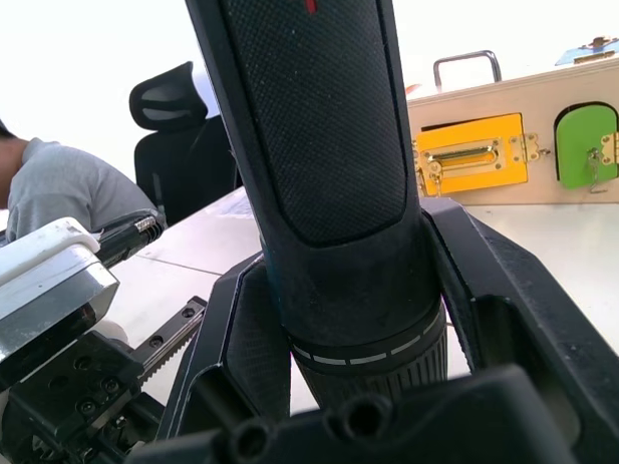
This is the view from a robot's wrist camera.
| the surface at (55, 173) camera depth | 873 mm |
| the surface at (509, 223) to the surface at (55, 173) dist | 914 mm |
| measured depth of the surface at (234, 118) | 62 mm |
